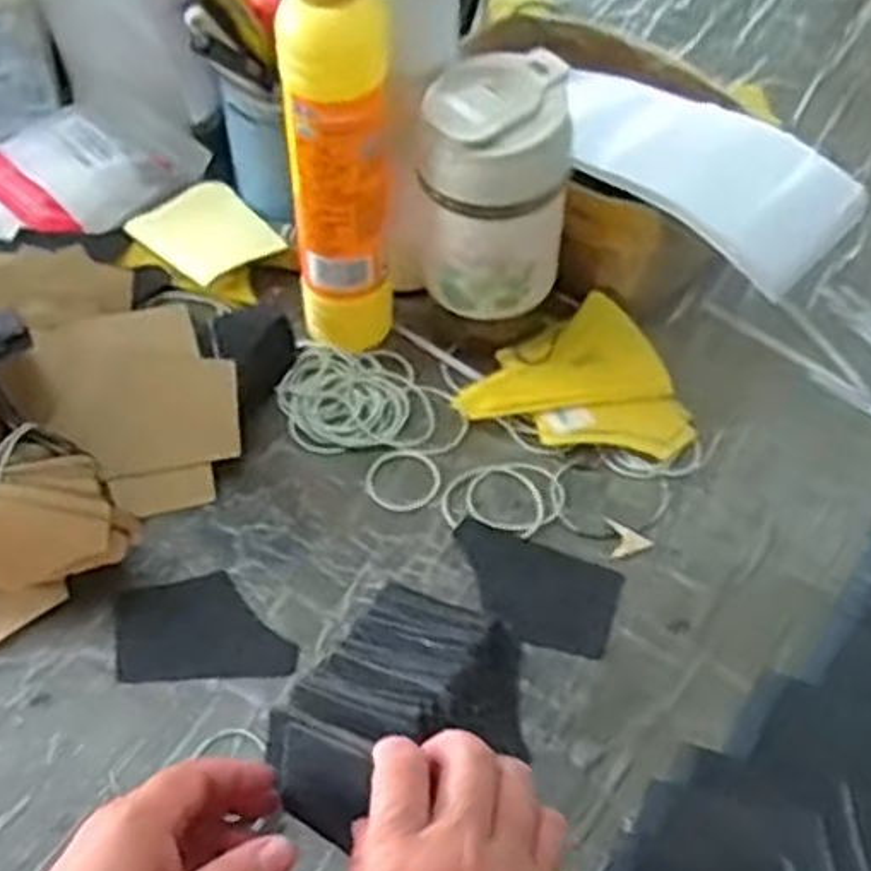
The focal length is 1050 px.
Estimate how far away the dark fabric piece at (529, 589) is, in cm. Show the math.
Edge pixels: (454, 541), (620, 600)
Real size ≈ 9.4 cm
Size in pixels = √((620 − 454)² + (600 − 541)²) = 176 px
Distance = focal length × real size / size in pixels = 1050 × 9.4 / 176 = 56.1 cm
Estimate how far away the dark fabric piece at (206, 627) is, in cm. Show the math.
Edge pixels: (115, 658), (299, 650)
Real size ≈ 9.6 cm
Size in pixels = √((299 − 115)² + (658 − 650)²) = 184 px
Distance = focal length × real size / size in pixels = 1050 × 9.6 / 184 = 54.8 cm
